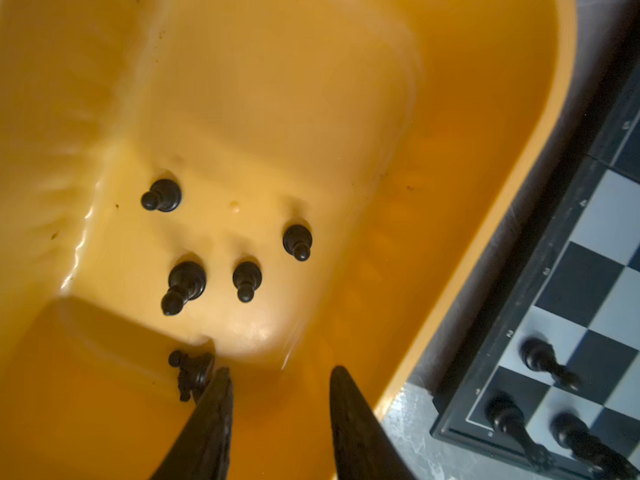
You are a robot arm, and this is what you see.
<question>Were the black pawn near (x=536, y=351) dragged directly away from the gripper, would it drift right or left in this view?</question>
<answer>right</answer>
<question>Trimming one side off the image so that the black pawn is cut out, which side goes, the left or right?</question>
<answer>right</answer>
